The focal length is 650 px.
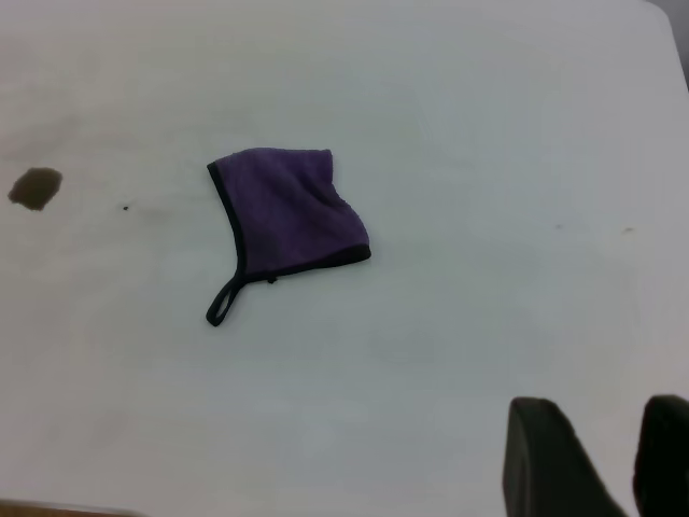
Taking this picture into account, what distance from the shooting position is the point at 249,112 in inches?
24.59

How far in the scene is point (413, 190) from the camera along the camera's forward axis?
583 millimetres

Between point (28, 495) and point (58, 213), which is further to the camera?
point (58, 213)

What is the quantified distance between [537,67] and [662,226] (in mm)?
207

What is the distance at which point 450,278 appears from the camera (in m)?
0.538

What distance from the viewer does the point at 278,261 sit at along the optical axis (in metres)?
0.535

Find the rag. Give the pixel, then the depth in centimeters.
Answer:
(289, 205), 56.2 centimeters

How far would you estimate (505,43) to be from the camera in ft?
2.232

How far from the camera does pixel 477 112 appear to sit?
2.071 feet

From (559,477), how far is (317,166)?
0.506m

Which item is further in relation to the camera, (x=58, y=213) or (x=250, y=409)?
(x=58, y=213)

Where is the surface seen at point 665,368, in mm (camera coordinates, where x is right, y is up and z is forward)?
(248, -80, 501)

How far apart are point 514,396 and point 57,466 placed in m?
0.328

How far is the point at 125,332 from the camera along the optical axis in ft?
1.666

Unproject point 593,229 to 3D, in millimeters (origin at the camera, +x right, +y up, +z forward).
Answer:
(218, 29, 565)

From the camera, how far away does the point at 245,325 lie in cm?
51.2

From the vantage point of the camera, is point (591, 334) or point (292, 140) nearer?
point (591, 334)

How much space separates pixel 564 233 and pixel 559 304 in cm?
7.0
